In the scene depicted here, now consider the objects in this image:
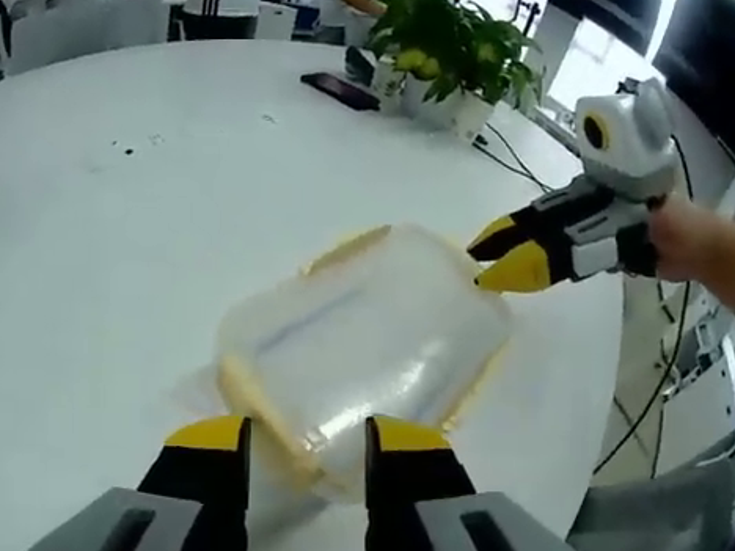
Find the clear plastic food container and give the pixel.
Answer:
(360, 347)

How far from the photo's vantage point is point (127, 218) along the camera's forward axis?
230 mm

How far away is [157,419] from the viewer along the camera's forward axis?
153 mm

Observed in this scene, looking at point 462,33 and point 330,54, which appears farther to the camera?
point 330,54

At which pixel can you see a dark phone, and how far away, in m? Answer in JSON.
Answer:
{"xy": [336, 91], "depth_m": 0.577}

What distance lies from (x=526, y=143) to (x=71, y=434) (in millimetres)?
1238

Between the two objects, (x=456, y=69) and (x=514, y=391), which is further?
(x=456, y=69)

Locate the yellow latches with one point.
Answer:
[346,251]

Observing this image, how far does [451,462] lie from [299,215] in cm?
27.1

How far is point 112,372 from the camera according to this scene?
0.509 feet

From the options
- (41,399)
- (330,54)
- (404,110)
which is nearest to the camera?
(41,399)

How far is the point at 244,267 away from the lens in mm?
248

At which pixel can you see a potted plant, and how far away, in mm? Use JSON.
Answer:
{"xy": [448, 41], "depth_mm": 497}

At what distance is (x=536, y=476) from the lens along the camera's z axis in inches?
8.69

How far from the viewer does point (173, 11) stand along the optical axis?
1.644 metres

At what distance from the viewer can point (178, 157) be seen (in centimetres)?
30.5

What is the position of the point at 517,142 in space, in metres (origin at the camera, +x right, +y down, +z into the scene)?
(0.486, -0.404, 0.907)

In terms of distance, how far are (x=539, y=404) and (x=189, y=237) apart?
35.2 cm

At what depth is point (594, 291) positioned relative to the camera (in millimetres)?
471

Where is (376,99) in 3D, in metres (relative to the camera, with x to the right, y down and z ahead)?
(0.029, -0.349, 0.601)

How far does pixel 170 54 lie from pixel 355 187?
60.9 cm
